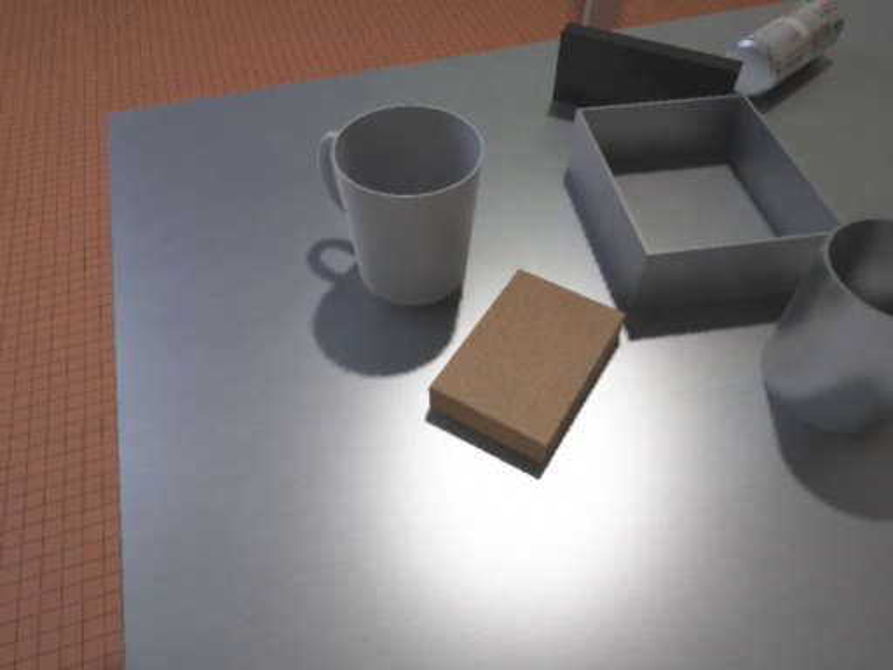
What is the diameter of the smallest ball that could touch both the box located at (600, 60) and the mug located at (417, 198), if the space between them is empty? 21.1 centimeters.
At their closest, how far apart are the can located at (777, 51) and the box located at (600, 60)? 6.2 centimeters.
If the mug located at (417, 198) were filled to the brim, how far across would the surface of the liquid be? 9.4 centimeters.
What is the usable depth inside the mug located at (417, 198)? 9.8 centimeters.
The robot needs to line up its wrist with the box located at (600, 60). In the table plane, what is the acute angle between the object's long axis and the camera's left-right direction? 25 deg.
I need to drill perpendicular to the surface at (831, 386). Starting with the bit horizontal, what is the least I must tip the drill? 0 deg.
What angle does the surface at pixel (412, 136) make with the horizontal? 86 deg.
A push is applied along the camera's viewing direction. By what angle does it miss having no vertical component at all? 51 deg.
